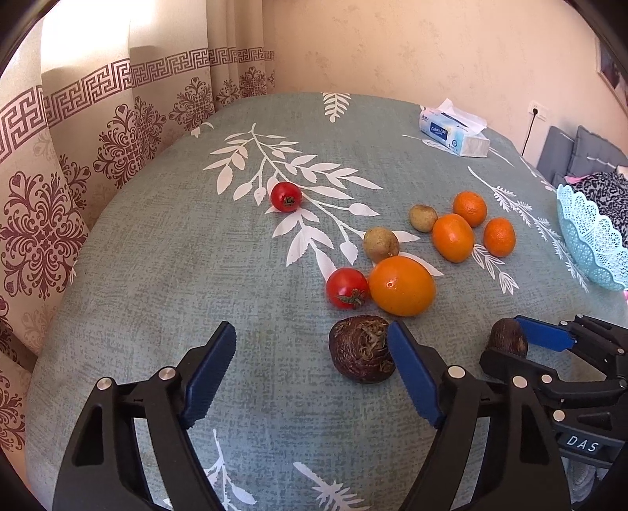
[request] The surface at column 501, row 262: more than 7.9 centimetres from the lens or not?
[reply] Yes.
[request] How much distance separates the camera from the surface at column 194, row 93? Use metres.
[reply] 0.397 metres.
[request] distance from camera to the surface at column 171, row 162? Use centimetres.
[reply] 27.1 centimetres.
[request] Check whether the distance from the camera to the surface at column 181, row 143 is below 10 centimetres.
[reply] No.
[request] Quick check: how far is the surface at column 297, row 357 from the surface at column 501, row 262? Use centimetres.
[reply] 21.1 centimetres.
